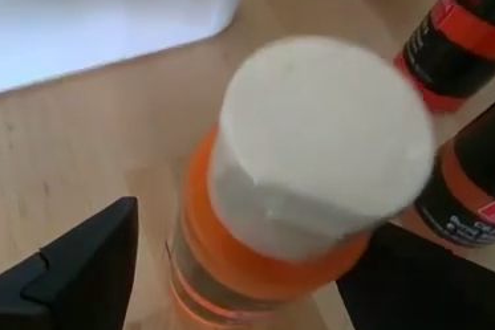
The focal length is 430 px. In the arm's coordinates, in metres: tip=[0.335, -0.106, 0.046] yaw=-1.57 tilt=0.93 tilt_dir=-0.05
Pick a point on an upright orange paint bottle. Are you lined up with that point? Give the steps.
Upright orange paint bottle: pixel (296, 183)
Where the gripper would land if lowered vertically: (233, 216)
Error right in the image ≈ -0.001 m
Error up in the image ≈ -0.021 m, ignoring height (the point only appears above the landing spot because of the viewpoint)
Image right, in the arm's axes = (cos(yaw), sin(yaw)) = (cos(-1.57), sin(-1.57)) = (0.001, -1.000)
Image up, in the arm's axes = (-sin(yaw), cos(yaw)) = (1.000, 0.001)
Move = error right × image right + error up × image up = -0.001 × (0.001, -1.000) + (-0.021) × (1.000, 0.001) = (-0.021, 0.001) m
Target = tip + move = (0.335, -0.106) + (-0.021, 0.001) = (0.314, -0.105) m
Length of the move = √((-0.021)² + 0.001²) = 0.021 m
Lined up (within 0.02 m)? 0.021 ≥ 0.02, so no
